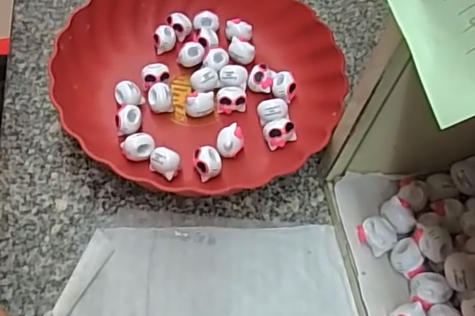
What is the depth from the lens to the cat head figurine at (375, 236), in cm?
37.4
